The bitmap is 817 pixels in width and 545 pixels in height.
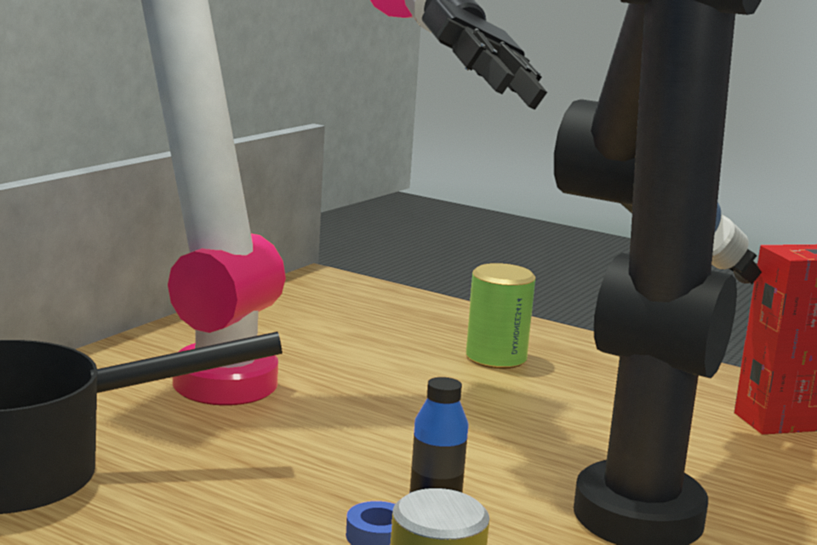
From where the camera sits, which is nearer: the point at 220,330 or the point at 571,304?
the point at 220,330

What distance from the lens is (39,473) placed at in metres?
1.014

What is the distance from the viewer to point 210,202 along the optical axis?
122.2cm

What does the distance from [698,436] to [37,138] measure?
3.475m

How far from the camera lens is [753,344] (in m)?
1.287

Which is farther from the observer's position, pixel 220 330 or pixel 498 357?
pixel 498 357

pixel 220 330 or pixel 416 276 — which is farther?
pixel 416 276

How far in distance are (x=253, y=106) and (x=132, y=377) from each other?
424.5cm

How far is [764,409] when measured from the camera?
1.269 m

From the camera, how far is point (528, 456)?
46.74 inches

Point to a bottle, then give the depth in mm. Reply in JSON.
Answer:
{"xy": [440, 438], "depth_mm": 1026}

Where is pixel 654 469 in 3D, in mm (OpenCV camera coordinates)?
(210, 168, 1022)

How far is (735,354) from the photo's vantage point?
4.254m

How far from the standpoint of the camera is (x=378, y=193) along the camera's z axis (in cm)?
621.0

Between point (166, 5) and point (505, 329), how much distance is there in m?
0.526

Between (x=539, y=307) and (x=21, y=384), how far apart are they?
3581mm

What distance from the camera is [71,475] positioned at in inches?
41.03

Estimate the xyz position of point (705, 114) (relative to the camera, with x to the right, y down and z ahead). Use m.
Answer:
(0.225, -0.120, 0.906)
